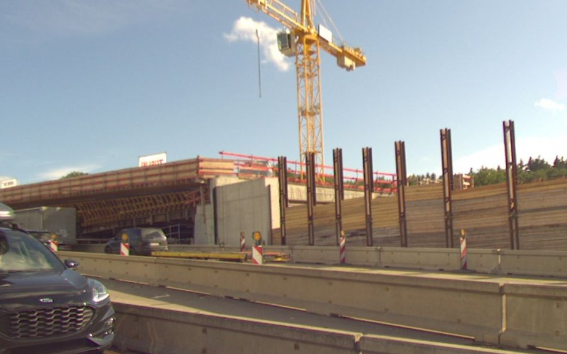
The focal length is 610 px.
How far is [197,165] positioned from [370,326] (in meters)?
31.0

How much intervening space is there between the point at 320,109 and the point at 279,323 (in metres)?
63.6

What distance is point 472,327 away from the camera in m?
8.05

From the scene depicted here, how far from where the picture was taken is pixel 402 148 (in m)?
29.3

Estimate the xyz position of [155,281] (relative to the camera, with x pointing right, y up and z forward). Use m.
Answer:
(-3.63, -2.92, 17.68)

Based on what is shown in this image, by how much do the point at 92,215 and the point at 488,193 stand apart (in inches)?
1460

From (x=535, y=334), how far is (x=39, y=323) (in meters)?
5.78

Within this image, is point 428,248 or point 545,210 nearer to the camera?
point 545,210

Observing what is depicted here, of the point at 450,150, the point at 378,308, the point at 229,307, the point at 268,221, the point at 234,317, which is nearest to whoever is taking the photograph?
the point at 378,308

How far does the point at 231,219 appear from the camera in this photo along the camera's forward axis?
38.7 meters

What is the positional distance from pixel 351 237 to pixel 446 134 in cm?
706

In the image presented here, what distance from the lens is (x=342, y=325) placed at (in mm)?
9755

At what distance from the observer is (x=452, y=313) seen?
8386 mm

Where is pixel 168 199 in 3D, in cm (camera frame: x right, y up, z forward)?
(-821, -159, 4498)

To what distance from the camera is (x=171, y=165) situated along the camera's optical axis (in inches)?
1646

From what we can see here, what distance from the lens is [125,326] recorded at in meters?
8.12

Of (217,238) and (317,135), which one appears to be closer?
(217,238)

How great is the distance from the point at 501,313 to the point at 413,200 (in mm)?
21000

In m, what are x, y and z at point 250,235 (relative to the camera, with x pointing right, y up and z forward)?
(-1.98, -3.45, 37.43)

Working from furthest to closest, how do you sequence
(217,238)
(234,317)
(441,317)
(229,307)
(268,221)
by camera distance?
(217,238), (268,221), (229,307), (234,317), (441,317)

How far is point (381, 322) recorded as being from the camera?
948cm

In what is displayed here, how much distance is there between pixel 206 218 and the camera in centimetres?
4026

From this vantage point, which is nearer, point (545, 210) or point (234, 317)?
point (234, 317)
